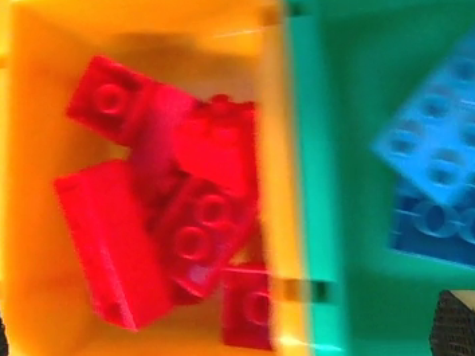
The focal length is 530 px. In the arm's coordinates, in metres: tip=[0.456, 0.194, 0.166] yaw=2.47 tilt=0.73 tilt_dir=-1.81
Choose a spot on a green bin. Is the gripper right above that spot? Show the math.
Green bin: at (356, 66)
Spot straight below the gripper: (298, 282)
Gap right in the picture ~ 0.016 m
Gap up in the picture ~ 0.088 m
Picture right, in the arm's axes = (cos(yaw), sin(yaw)) = (cos(2.47), sin(2.47)) = (-0.783, 0.622)
Picture up, in the arm's axes = (-sin(yaw), cos(yaw)) = (-0.622, -0.783)
Move = gap right * picture right + gap up * picture up = 0.016 * (-0.783, 0.622) + 0.088 * (-0.622, -0.783) = (-0.067, -0.059) m
New position = tip + move = (0.456, 0.194) + (-0.067, -0.059) = (0.389, 0.135) m
Length of the move = sqrt((-0.067)**2 + (-0.059)**2) = 0.089 m
Lined up (within 0.02 m)? 0.089 >= 0.02, so no
